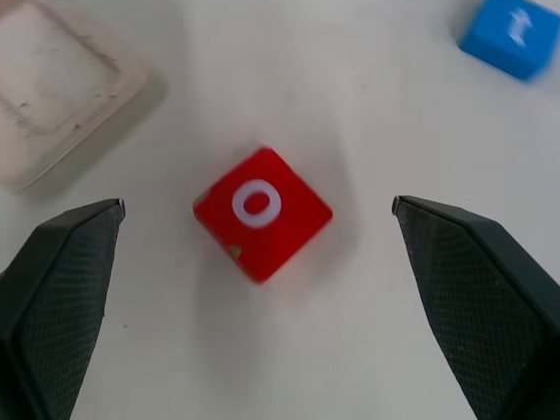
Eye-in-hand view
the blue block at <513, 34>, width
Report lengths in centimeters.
I'd say 3.2cm.
